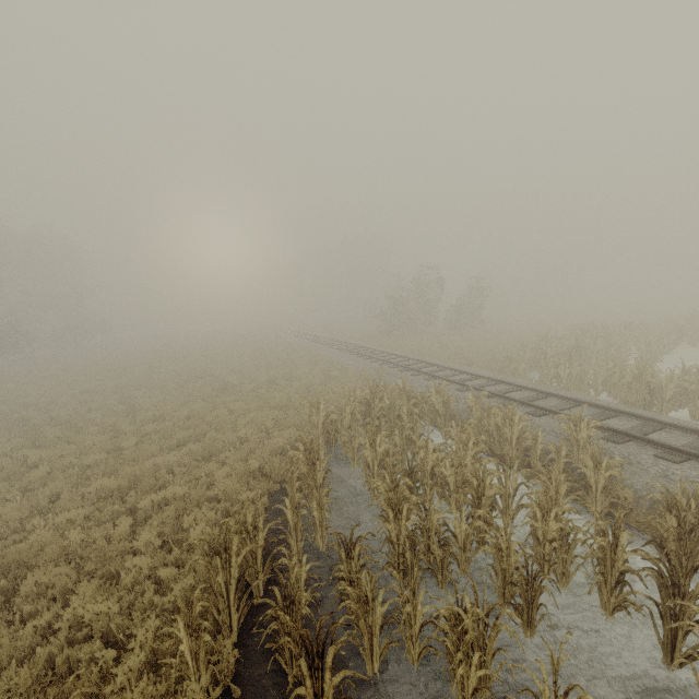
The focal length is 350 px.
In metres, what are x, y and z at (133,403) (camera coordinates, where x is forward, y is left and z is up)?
(18.67, 11.52, -2.89)

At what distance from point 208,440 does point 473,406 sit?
8956mm

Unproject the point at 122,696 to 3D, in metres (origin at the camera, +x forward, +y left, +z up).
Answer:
(4.33, 2.81, -4.30)

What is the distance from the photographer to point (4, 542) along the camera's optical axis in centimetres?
762

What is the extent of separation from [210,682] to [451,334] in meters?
32.1

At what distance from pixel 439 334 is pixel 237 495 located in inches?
1203

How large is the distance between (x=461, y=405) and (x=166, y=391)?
16906mm

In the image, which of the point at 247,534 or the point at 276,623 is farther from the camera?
the point at 247,534

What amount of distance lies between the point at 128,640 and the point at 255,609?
1943 mm

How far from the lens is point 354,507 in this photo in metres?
8.59

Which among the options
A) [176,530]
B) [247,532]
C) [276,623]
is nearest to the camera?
[276,623]

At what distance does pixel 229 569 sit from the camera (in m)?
5.41

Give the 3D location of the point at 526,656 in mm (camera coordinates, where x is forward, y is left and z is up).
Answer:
(4895, -2486, -4306)

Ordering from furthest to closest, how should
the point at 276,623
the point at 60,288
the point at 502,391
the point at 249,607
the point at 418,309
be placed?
the point at 60,288 → the point at 418,309 → the point at 502,391 → the point at 249,607 → the point at 276,623

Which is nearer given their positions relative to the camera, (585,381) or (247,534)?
(247,534)

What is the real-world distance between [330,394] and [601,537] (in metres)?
12.3

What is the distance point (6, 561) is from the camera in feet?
22.0

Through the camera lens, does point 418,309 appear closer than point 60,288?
Yes

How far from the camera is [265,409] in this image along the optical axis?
15.8 m

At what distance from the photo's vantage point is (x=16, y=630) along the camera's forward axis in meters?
5.73

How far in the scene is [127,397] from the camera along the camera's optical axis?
1923 cm
